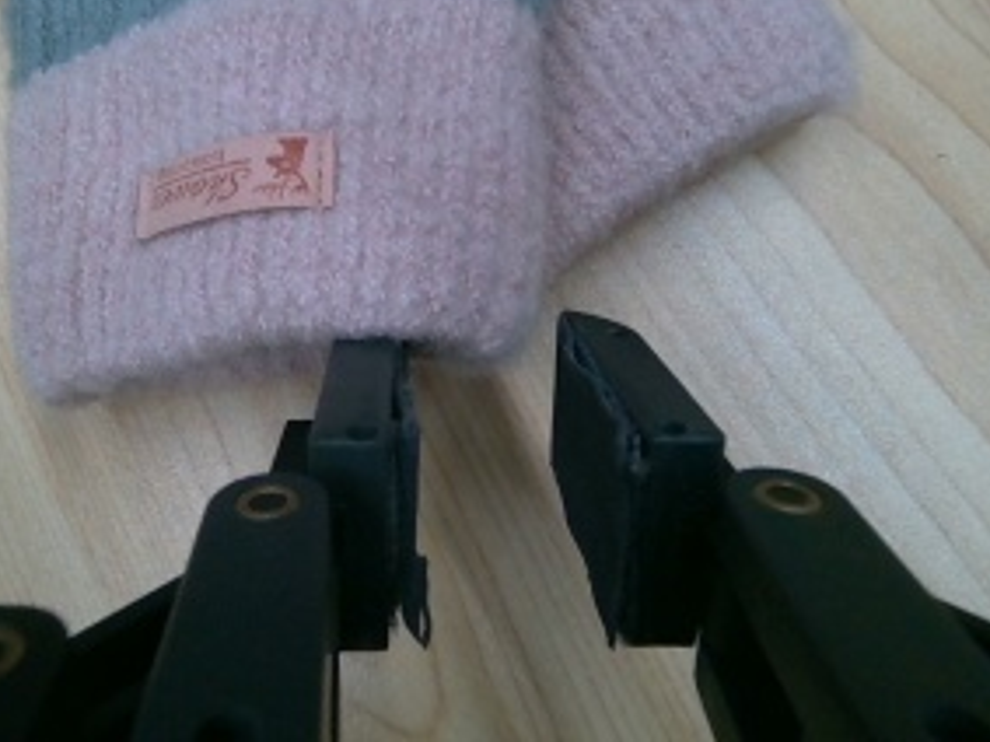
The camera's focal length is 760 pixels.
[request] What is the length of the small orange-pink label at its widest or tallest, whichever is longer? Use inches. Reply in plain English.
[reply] The longest measurement of the small orange-pink label is around 1.2 inches.
